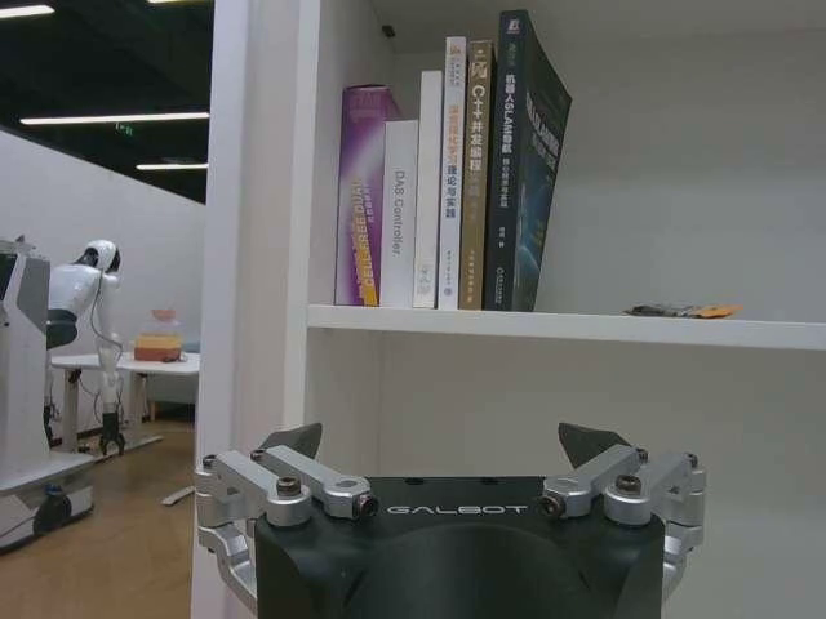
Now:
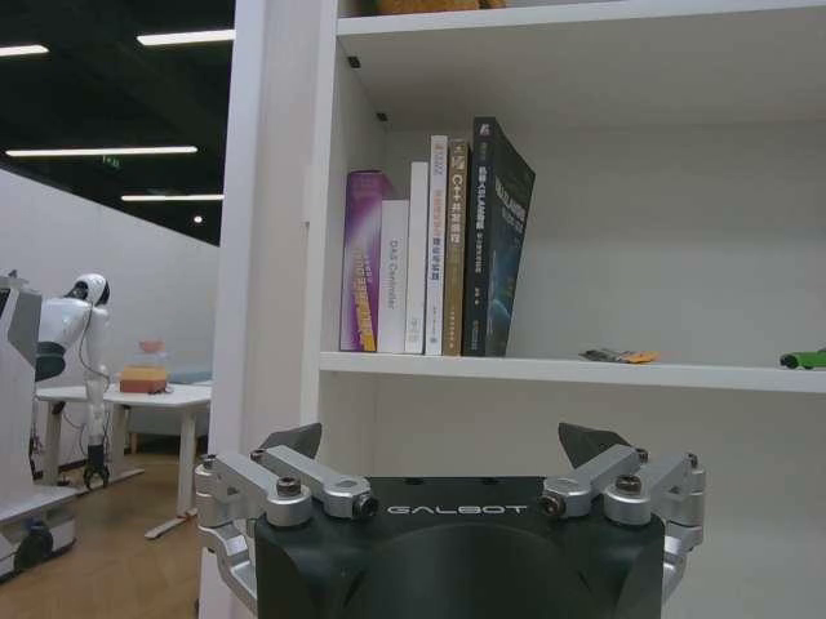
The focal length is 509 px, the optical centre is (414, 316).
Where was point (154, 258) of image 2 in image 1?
[167, 226]
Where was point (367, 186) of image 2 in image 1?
[367, 104]
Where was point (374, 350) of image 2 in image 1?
[377, 303]
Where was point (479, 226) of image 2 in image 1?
[505, 149]
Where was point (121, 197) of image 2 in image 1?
[136, 166]
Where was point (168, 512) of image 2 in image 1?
[185, 479]
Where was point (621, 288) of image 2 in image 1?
[672, 235]
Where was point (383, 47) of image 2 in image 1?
out of view
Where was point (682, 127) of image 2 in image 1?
[755, 35]
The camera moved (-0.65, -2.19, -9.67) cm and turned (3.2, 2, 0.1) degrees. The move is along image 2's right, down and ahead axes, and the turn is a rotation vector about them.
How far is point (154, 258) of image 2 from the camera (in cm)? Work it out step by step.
Same point in image 1: (167, 226)
Lens distortion: small
Without the rotation = (167, 226) rotated by (-3.2, -2, -0.1) degrees = (147, 254)
Shift in x = 147 − 154 = -7 px, too small to triangulate
Depth ≈ 471.4 cm
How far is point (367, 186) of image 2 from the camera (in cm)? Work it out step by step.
Same point in image 1: (367, 104)
Lens distortion: small
Without the rotation = (367, 104) rotated by (-3.2, -2, -0.1) degrees = (350, 136)
Shift in y = 136 − 186 = -50 px
Pixels from centre = 136 − 316 = -180 px
Depth = (focal length × move down − pixels from centre × move ahead) / shift = (509 × (-2.19) − (-180) × (-9.67)) / (-50) = (-1114.71 − 1740.6) / (-50) = -2855.31 / (-50) = 57.1 cm
